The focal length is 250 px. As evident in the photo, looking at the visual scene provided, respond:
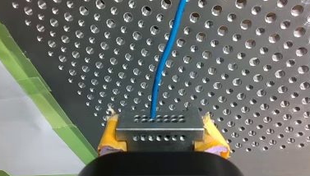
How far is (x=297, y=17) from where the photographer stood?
0.207m

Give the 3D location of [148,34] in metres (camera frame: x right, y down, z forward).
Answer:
(-0.007, -0.053, 0.248)

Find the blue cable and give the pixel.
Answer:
(160, 72)

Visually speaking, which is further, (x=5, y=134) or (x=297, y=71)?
(x=5, y=134)

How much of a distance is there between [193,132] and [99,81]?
0.681ft

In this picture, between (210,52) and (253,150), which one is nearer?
(210,52)

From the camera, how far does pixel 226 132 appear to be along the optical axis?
31.2cm

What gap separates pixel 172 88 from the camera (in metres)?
0.286

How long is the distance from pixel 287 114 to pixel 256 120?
33 millimetres

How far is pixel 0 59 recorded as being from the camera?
0.316m

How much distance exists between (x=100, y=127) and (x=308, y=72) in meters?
0.267

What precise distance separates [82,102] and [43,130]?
4.62 inches

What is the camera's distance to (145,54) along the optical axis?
266mm

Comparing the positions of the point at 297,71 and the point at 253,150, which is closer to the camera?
the point at 297,71

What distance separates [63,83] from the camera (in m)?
0.319

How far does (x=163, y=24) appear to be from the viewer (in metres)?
0.237

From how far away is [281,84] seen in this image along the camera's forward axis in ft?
0.824

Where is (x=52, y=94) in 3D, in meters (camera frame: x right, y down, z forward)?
(-0.139, 0.008, 0.337)
